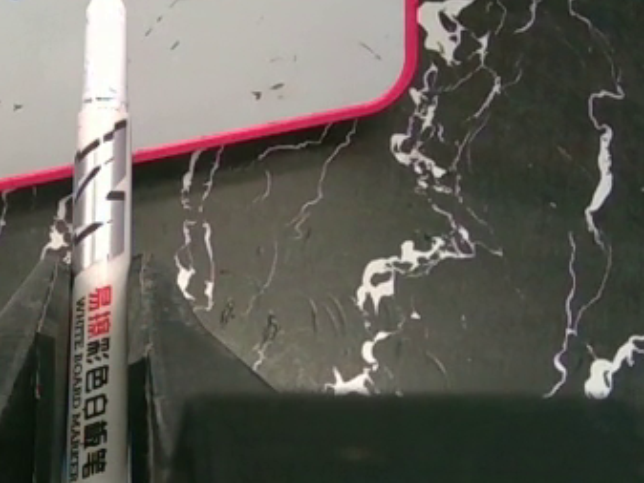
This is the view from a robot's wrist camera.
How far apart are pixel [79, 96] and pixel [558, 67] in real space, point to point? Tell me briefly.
My estimate is 10.0 inches.

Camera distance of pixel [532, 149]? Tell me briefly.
I'd say 17.5 inches.

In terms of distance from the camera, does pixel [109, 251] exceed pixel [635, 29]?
nope

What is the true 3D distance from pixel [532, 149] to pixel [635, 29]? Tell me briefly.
I get 3.8 inches.

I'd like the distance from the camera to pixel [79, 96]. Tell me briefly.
Roughly 13.9 inches.

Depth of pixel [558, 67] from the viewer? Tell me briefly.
It's 18.2 inches away.

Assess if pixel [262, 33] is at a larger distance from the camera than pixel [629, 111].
nope

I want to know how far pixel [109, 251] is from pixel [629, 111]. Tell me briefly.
The distance is about 15.0 inches.

